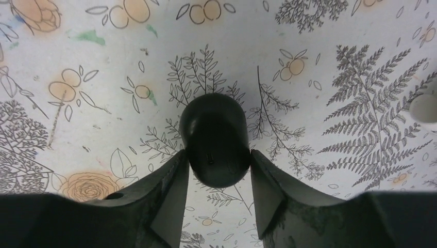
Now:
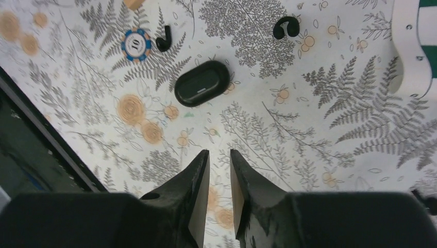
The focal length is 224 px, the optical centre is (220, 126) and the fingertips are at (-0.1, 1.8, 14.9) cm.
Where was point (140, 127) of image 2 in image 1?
out of view
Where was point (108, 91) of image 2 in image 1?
out of view
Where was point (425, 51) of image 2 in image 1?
out of view
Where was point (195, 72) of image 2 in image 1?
out of view
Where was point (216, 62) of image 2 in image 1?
out of view
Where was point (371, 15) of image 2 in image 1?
out of view
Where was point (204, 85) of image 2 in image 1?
out of view
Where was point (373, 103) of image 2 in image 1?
[381, 117]
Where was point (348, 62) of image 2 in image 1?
[398, 53]
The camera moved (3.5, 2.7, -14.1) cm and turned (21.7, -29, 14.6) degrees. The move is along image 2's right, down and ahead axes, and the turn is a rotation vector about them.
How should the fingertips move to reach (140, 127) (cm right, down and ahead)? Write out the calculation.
Match in image 1: out of view, so can't triangulate
Depth by eye: about 29.2 cm
Right of the camera = (x - centre x) * depth / focal length = (140 - 220) * 29.2 / 224 = -10.4 cm
Down from the camera = (y - centre y) * depth / focal length = (127 - 126) * 29.2 / 224 = 0.1 cm
Offset = (right, down, depth) - fingertips = (-10.4, 0.1, 29.2) - (-0.1, 1.8, 14.9) = (-10.3, -1.7, 14.3) cm
If I closed now, would that point be between the fingertips? no
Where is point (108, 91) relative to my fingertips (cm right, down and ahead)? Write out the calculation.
Match in image 1: out of view, so can't triangulate
Depth by eye: about 29.3 cm
Right of the camera: about -14.8 cm
Down from the camera: about -4.7 cm
Offset = (right, down, depth) - fingertips = (-14.8, -4.7, 29.3) - (-0.1, 1.8, 14.9) = (-14.7, -6.5, 14.4) cm
If I closed now, would that point be between the fingertips? no
